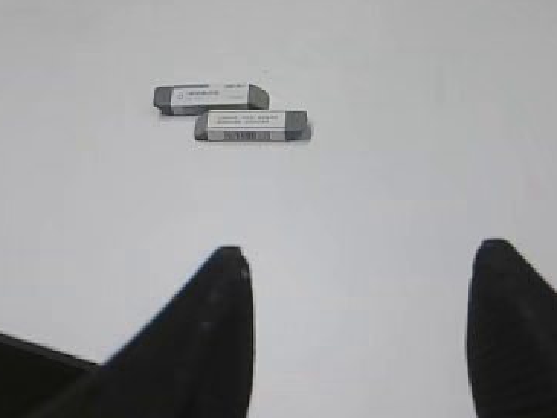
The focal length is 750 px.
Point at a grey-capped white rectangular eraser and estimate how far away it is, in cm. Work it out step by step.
Location: (191, 98)
Opposite edges: (154, 102), (267, 96)
Size in the image = sqrt((267 - 154)^2 + (102 - 96)^2) = 113 px
Actual size ≈ 6.3 cm
Depth = focal length * actual size / size in the image = 750 * 6.3 / 113 = 41.8 cm
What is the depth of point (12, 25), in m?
0.475
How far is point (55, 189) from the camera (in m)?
0.402
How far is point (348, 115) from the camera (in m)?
0.430
